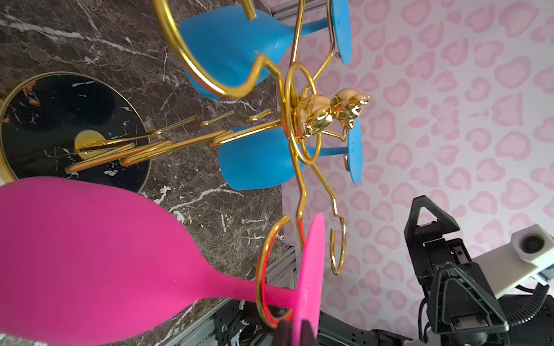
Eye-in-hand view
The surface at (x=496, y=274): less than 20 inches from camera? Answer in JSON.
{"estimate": true}
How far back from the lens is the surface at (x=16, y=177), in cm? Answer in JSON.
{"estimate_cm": 26.0}
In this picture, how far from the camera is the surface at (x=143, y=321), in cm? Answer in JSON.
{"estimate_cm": 11.7}
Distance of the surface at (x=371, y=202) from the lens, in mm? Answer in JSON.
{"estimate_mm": 763}
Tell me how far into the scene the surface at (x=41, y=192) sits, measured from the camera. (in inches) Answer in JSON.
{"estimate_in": 5.2}
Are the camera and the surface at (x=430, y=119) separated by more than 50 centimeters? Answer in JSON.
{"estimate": true}
